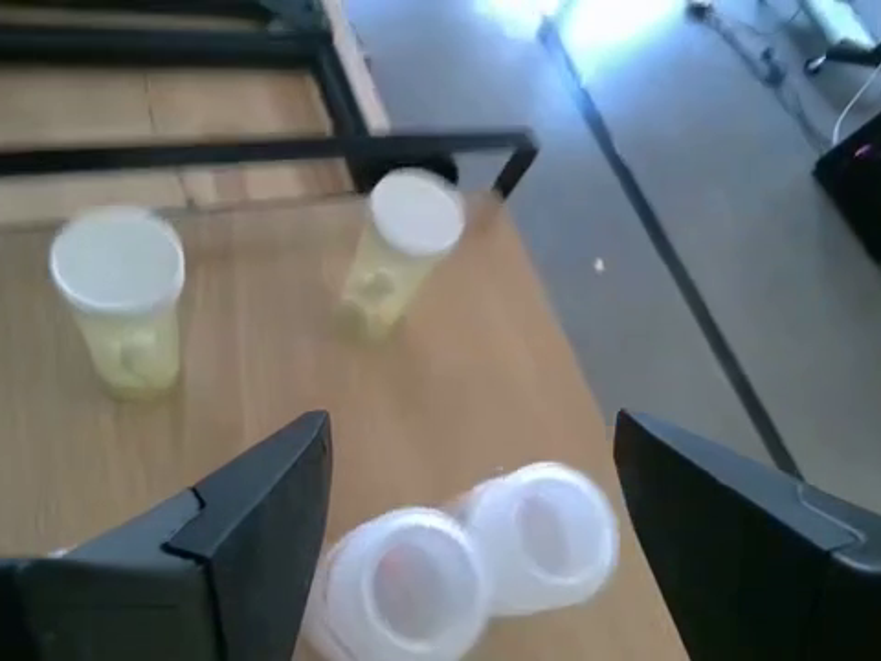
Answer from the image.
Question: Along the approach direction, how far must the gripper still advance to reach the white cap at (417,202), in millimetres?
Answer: 68 millimetres in the pointing direction.

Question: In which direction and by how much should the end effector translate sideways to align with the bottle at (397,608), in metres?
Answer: 0.016 metres to the left, roughly.

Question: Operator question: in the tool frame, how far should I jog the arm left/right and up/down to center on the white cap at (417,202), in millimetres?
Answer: You'd move 13 millimetres to the left and 31 millimetres up.

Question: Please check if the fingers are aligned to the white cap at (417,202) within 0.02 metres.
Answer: No

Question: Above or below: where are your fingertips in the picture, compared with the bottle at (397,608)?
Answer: In the picture, the fingertips are above the bottle at (397,608).

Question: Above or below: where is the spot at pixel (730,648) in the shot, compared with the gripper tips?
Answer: In the shot, the spot at pixel (730,648) is below the gripper tips.

